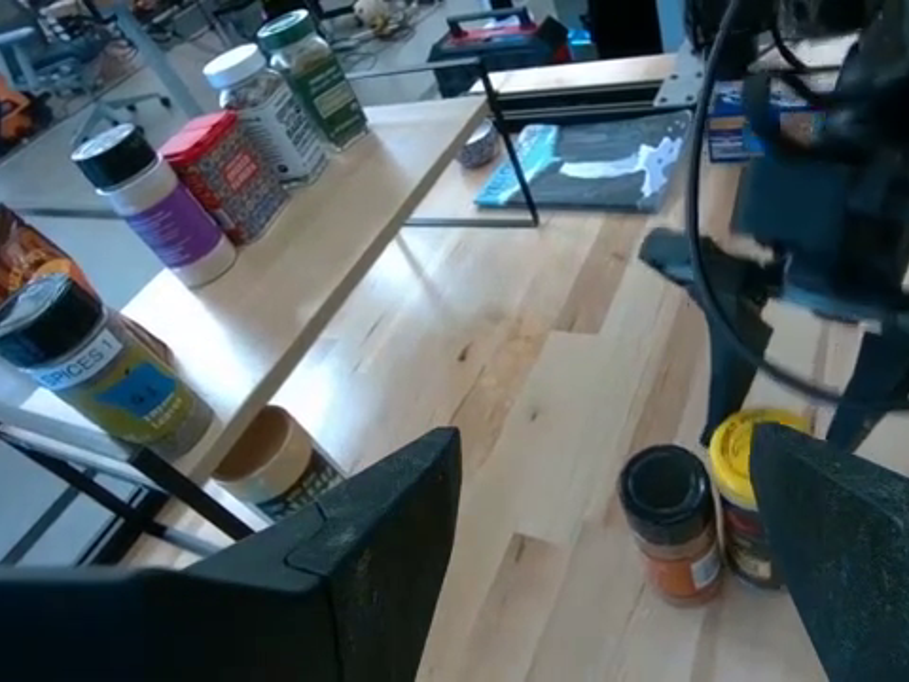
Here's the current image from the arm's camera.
Going by the hand-eye camera, the hand must shift toward the dark lid at (114, 154) up.
In this image, the dark lid at (114, 154) sits on the gripper's left.
Aligning the claw with the black lid at (665, 499) in the end effector's frame takes 4.8 cm right and 11.2 cm down.
